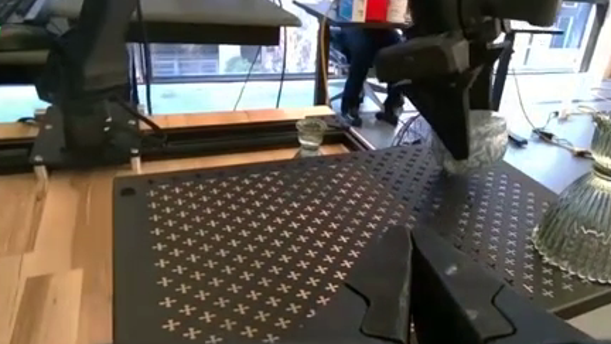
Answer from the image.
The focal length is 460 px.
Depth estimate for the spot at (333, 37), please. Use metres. 3.024
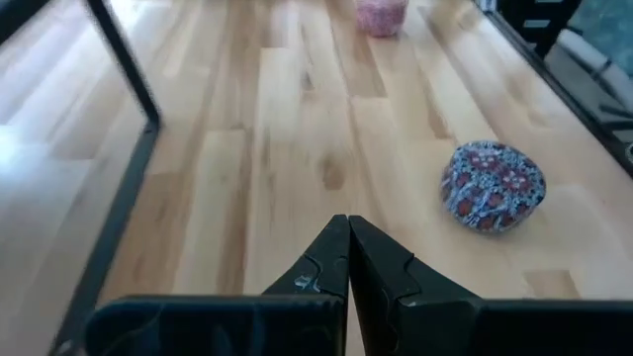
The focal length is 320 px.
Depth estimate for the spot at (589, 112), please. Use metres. 0.317
